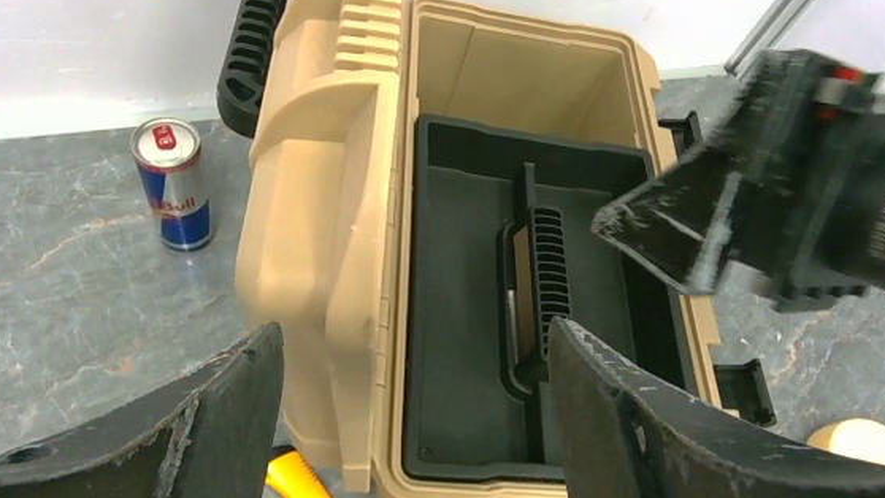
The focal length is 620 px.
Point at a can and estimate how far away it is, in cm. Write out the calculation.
Position in the image: (165, 145)
Edge pixels: (145, 188), (203, 180)
Span in pixels = √((203 − 145)² + (188 − 180)²) = 59 px
Real span ≈ 4.6 cm
Depth = focal length × real span / span in pixels = 620 × 4.6 / 59 = 48.3 cm
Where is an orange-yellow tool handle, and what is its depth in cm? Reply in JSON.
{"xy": [292, 478], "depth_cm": 48.8}
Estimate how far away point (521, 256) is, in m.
0.471
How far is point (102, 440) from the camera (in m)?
0.081
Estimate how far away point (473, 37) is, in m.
0.596
